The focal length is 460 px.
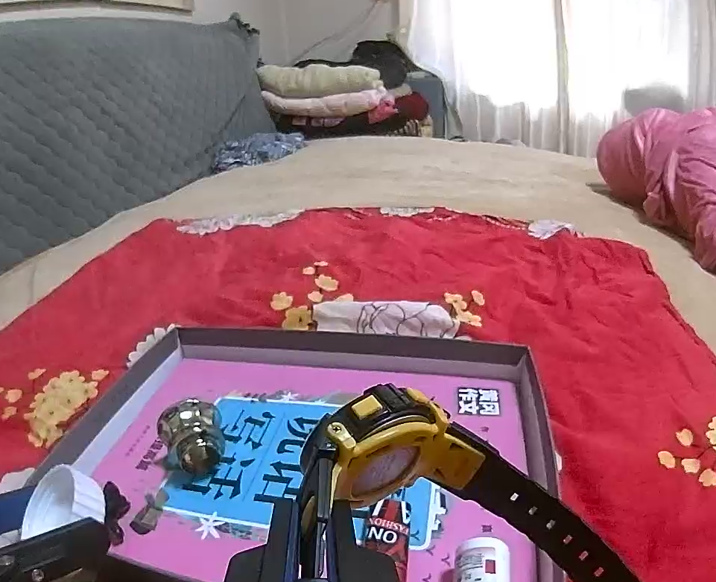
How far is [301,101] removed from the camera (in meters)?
1.846

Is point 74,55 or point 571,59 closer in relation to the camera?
point 74,55

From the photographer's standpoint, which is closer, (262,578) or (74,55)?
(262,578)

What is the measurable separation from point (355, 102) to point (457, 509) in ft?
6.005

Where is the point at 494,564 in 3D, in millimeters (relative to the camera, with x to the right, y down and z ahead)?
(63, 115, 168)

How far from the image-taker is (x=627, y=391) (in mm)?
330

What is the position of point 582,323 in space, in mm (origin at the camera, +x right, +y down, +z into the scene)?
(223, 23, 420)

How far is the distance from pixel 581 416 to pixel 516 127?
8.647ft

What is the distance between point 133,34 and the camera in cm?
107.0

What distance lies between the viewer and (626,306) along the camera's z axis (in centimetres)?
44.8

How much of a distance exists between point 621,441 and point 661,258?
49.9 cm

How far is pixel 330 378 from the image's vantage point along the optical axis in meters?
0.351

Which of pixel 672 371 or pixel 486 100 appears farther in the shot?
pixel 486 100

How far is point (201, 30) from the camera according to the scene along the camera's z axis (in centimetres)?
144.5

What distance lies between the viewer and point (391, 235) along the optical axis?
62.6 centimetres

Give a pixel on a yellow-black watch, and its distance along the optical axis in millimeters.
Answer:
[391, 449], 121 millimeters

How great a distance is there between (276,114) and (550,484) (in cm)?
195.0

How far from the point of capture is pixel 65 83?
0.842 m
